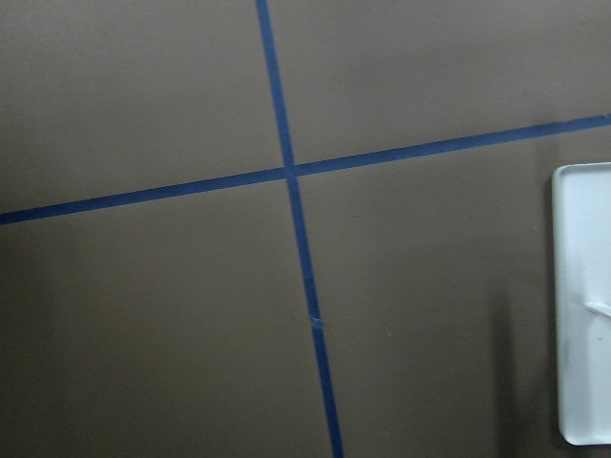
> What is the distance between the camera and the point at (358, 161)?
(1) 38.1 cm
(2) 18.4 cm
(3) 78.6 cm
(1) 38.1 cm
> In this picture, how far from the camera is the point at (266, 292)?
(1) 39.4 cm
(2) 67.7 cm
(1) 39.4 cm
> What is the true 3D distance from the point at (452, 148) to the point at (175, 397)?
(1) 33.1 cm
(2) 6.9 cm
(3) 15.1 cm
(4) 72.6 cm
(1) 33.1 cm
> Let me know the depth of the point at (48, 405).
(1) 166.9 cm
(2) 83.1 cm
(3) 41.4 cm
(3) 41.4 cm
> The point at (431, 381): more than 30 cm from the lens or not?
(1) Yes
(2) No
(1) Yes
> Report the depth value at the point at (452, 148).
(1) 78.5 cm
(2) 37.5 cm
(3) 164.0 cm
(2) 37.5 cm
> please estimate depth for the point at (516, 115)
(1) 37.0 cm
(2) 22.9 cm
(1) 37.0 cm
